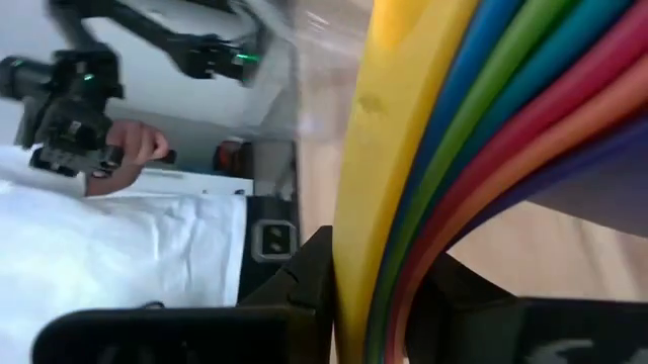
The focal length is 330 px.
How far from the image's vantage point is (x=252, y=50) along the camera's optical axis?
73.7 cm

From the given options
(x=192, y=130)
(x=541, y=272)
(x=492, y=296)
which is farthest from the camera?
(x=192, y=130)

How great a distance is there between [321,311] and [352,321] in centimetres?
1.6

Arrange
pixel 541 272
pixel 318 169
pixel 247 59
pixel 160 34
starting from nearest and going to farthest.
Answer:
pixel 541 272, pixel 318 169, pixel 160 34, pixel 247 59

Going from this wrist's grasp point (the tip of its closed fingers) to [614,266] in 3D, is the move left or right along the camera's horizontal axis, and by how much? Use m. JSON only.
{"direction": "right", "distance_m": 0.102}

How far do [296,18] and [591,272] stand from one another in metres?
0.500

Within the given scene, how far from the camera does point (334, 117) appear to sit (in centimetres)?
35.9

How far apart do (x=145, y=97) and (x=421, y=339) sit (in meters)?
4.179

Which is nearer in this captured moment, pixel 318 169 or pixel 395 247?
pixel 395 247

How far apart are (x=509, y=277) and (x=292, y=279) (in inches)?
5.62

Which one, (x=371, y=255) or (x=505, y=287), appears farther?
(x=505, y=287)

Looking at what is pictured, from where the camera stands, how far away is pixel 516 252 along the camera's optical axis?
16.4cm

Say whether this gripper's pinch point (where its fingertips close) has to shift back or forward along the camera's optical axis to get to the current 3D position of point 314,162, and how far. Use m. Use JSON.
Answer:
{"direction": "forward", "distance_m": 0.286}

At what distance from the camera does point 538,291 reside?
15.3 centimetres

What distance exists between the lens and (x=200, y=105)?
3.801 m

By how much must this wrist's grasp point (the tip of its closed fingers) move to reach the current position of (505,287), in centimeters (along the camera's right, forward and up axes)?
(8.0, 5.8, -3.5)

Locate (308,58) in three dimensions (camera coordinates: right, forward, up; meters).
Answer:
(-0.028, 0.444, 0.170)

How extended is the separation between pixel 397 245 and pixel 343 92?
298 mm

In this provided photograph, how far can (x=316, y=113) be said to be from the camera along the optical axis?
403mm

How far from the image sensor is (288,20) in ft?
1.779

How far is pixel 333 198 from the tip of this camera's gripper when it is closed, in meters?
0.233

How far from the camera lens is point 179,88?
3.533 m

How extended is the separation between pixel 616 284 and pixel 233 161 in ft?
14.863

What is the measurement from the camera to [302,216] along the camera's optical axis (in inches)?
16.22

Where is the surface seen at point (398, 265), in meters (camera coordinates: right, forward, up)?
(0.015, 0.069, -0.017)

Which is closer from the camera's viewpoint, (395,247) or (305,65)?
(395,247)

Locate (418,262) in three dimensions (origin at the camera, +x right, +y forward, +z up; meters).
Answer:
(0.019, 0.070, -0.017)
